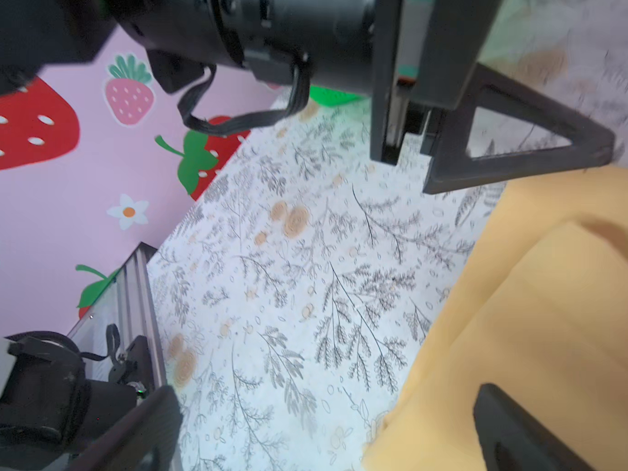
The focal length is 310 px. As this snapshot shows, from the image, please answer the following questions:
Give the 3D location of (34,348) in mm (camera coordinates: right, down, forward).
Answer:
(-258, 97, 299)

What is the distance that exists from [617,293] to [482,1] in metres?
0.18

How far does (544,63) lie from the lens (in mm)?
251

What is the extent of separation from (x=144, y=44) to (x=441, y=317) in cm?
21.8

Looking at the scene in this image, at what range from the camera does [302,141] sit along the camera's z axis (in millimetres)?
425

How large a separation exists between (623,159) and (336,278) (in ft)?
0.72

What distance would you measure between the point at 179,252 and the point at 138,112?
0.727 ft

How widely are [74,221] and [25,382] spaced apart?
1.064 ft

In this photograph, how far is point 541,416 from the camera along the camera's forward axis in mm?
159

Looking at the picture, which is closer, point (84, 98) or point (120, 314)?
point (84, 98)

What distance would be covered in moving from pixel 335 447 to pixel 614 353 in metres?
0.18

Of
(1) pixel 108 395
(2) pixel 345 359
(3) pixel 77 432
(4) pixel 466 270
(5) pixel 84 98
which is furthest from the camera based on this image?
(5) pixel 84 98

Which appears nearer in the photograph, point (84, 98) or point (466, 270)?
point (466, 270)

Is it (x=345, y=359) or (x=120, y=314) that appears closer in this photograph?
(x=345, y=359)

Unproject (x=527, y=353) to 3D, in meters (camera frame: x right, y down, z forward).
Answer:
(0.125, 0.064, 0.175)

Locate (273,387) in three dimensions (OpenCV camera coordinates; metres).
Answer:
(-0.035, 0.126, 0.278)

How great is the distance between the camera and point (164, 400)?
0.09 meters

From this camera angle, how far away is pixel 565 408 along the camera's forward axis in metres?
0.15

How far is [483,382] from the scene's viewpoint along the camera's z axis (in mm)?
177

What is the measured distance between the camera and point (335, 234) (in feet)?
1.02

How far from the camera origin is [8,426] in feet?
0.84

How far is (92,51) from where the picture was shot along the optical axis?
0.11m

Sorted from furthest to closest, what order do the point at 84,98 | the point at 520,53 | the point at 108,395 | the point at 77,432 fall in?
the point at 84,98
the point at 108,395
the point at 77,432
the point at 520,53
